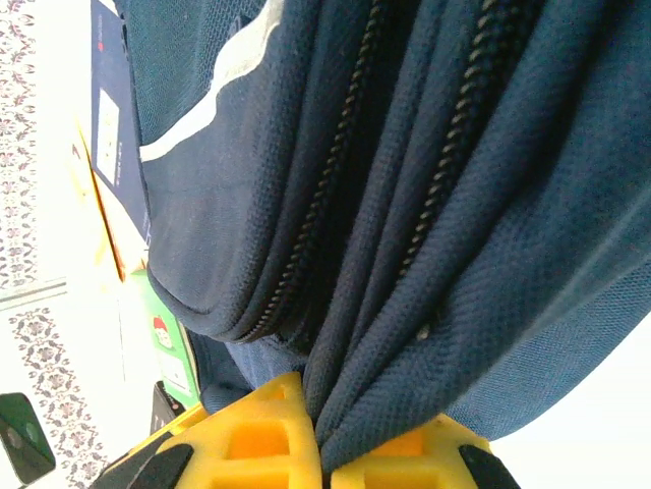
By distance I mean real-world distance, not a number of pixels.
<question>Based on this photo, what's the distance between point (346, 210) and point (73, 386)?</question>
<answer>90.6 cm.</answer>
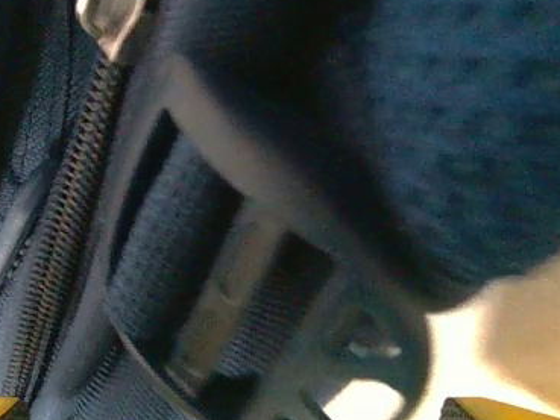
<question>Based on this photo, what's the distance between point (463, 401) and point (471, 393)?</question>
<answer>2.1 cm.</answer>
